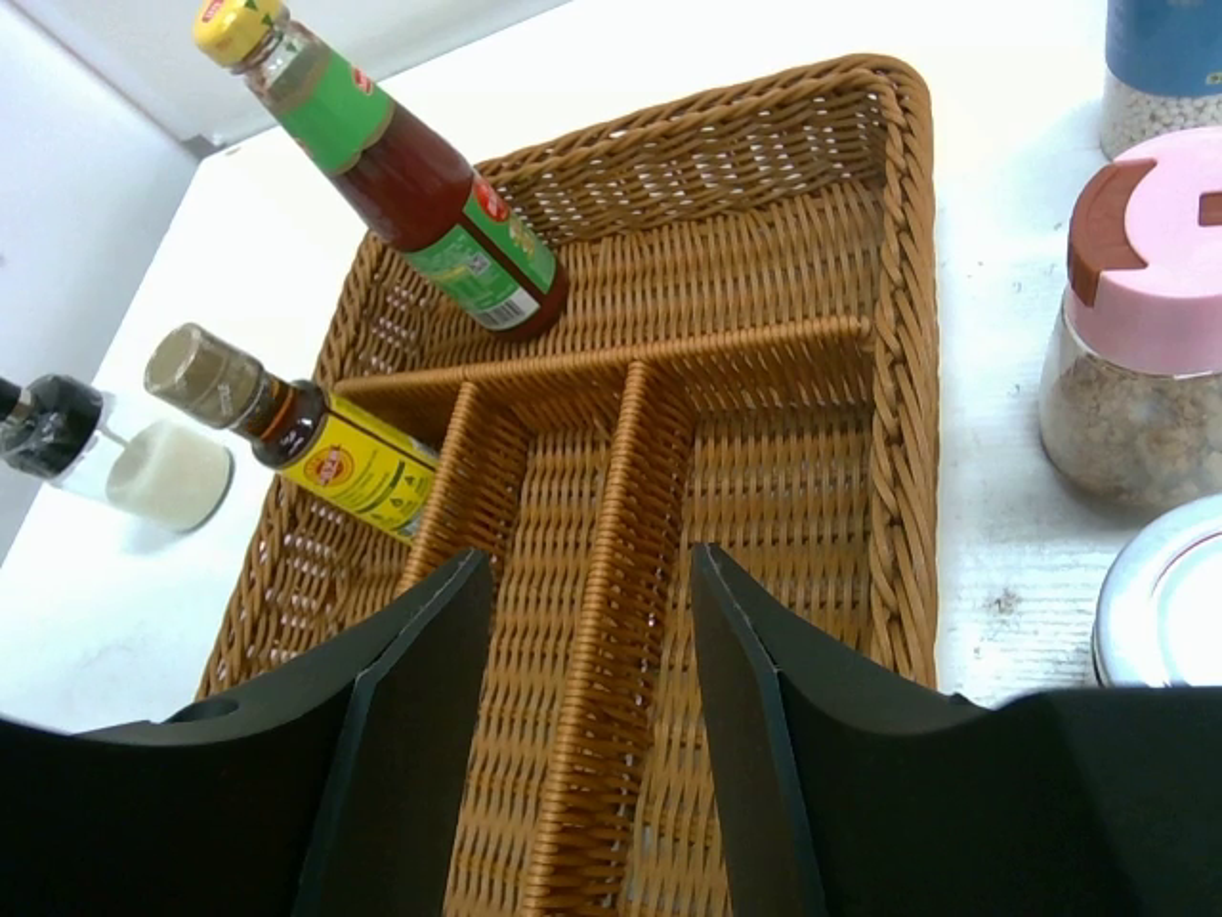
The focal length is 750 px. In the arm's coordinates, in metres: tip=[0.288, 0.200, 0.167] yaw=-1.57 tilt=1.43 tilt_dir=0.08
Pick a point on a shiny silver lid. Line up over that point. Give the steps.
Shiny silver lid: at (1159, 600)
Going straight down, the gripper lands at: (808, 708)
Error right in the picture ≈ 0.097 m
Error up in the picture ≈ -0.009 m, ignoring height (the point only appears above the landing spot because of the viewpoint)
Picture right, in the arm's axes = (cos(yaw), sin(yaw)) = (cos(-1.57), sin(-1.57)) = (0.001, -1.000)
Picture up, in the arm's axes = (-sin(yaw), cos(yaw)) = (1.000, 0.001)
Move = error right * picture right + error up * picture up = 0.097 * (0.001, -1.000) + (-0.009) * (1.000, 0.001) = (-0.009, -0.097) m
Goal = tip + move = (0.288, 0.200) + (-0.009, -0.097) = (0.279, 0.103) m
Length of the move = sqrt((-0.009)^2 + (-0.097)^2) = 0.097 m
Lined up already (within 0.02 m)? 0.097 >= 0.02, so no
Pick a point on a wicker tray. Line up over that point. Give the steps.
Wicker tray: at (732, 390)
Going straight down, the gripper lands at: (808, 708)
Error right in the picture ≈ -0.004 m
Error up in the picture ≈ 0.116 m
Picture right, in the arm's axes = (cos(yaw), sin(yaw)) = (cos(-1.57), sin(-1.57)) = (0.001, -1.000)
Picture up, in the arm's axes = (-sin(yaw), cos(yaw)) = (1.000, 0.001)
Move = error right * picture right + error up * picture up = -0.004 * (0.001, -1.000) + 0.116 * (1.000, 0.001) = (0.116, 0.004) m
Goal = tip + move = (0.288, 0.200) + (0.116, 0.004) = (0.404, 0.204) m
Length of the move = sqrt(0.116^2 + 0.004^2) = 0.116 m
Lined up already (within 0.02 m)? 0.116 >= 0.02, so no
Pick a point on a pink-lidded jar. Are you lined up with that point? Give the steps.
Pink-lidded jar: at (1131, 390)
Going straight down, the gripper lands at: (808, 708)
Error right in the picture ≈ 0.112 m
Error up in the picture ≈ 0.051 m
Picture right, in the arm's axes = (cos(yaw), sin(yaw)) = (cos(-1.57), sin(-1.57)) = (0.001, -1.000)
Picture up, in the arm's axes = (-sin(yaw), cos(yaw)) = (1.000, 0.001)
Move = error right * picture right + error up * picture up = 0.112 * (0.001, -1.000) + 0.051 * (1.000, 0.001) = (0.051, -0.112) m
Goal = tip + move = (0.288, 0.200) + (0.051, -0.112) = (0.339, 0.088) m
Length of the move = sqrt(0.051^2 + (-0.112)^2) = 0.123 m
Lined up (within 0.02 m)? 0.123 >= 0.02, so no
